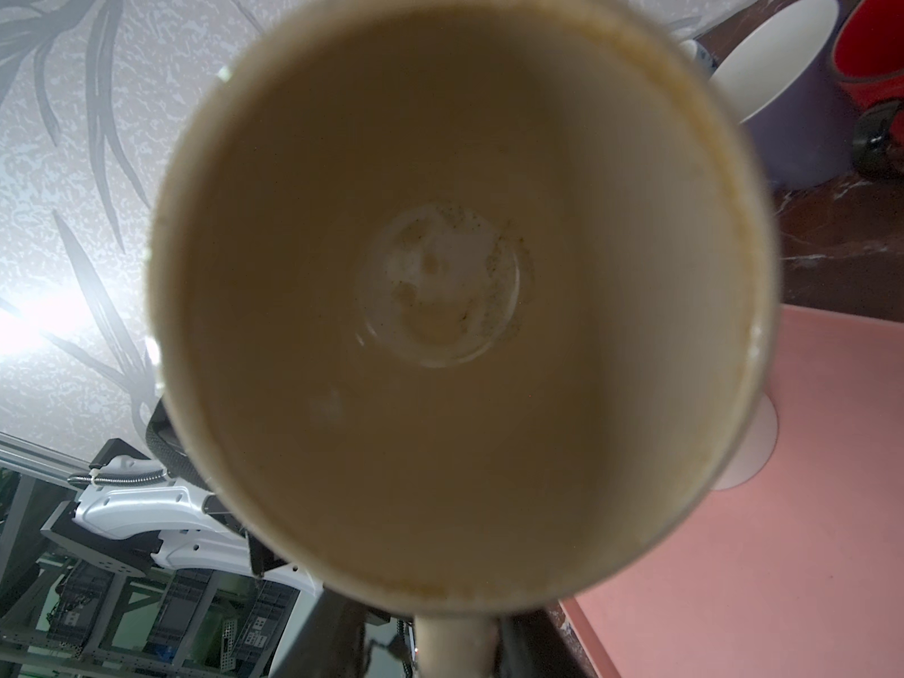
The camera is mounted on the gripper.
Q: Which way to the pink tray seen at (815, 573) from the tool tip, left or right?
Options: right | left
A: right
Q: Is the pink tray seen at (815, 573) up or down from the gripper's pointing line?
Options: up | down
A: down
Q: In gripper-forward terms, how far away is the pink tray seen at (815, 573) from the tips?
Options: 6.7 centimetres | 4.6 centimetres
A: 6.7 centimetres
